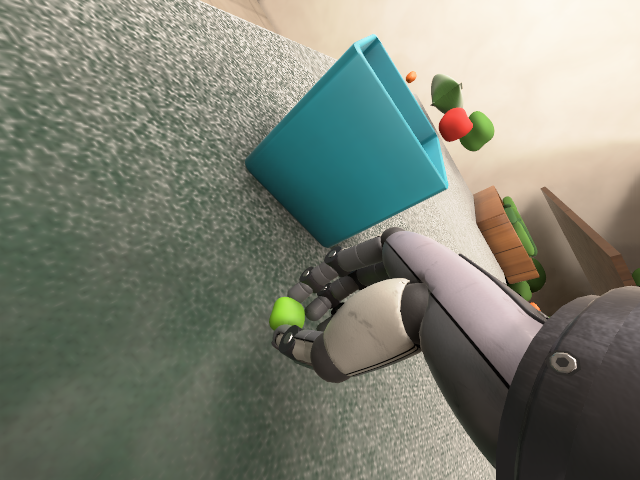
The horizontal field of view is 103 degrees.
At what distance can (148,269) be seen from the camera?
154 millimetres

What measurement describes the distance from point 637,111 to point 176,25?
100.80 inches

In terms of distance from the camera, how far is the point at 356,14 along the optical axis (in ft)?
6.692

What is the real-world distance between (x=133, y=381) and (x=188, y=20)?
0.341 metres

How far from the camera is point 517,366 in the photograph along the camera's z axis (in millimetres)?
50

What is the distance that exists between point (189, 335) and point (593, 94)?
2557mm

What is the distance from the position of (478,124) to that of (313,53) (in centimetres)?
117.3

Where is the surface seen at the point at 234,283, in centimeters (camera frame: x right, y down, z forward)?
(-6.4, 3.3, 19.1)

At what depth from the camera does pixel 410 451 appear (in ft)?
0.857

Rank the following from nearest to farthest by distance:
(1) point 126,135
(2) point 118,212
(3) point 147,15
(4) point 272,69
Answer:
(2) point 118,212
(1) point 126,135
(3) point 147,15
(4) point 272,69

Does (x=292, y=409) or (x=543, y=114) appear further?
(x=543, y=114)

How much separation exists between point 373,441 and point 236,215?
23.6 centimetres

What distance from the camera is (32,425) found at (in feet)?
0.336

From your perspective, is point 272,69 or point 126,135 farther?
point 272,69

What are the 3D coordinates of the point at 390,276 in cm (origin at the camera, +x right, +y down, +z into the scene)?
(2.8, 1.4, 10.0)

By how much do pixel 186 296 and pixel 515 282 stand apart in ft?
5.239

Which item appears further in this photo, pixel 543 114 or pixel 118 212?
pixel 543 114

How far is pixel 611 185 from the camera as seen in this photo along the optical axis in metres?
1.758

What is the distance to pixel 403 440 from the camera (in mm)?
260

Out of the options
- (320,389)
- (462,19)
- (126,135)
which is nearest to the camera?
(126,135)

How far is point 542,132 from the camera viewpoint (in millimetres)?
1812

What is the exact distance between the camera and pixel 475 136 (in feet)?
4.426

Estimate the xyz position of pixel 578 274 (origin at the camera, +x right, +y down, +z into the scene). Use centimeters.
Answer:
(207.7, 27.7, 204.4)
